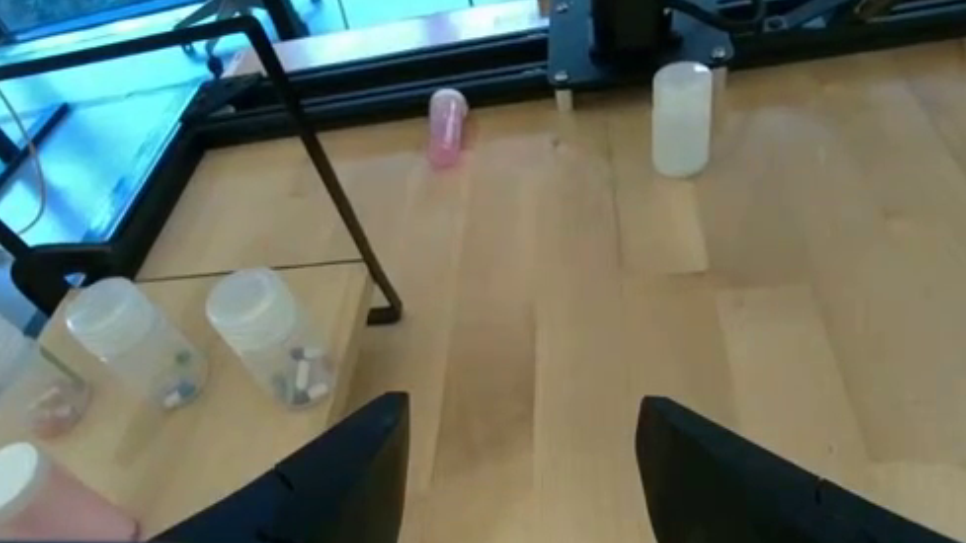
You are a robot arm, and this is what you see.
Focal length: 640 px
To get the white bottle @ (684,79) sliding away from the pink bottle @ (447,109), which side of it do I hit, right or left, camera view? left
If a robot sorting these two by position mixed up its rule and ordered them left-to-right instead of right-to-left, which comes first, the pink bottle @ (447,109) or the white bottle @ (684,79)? the pink bottle
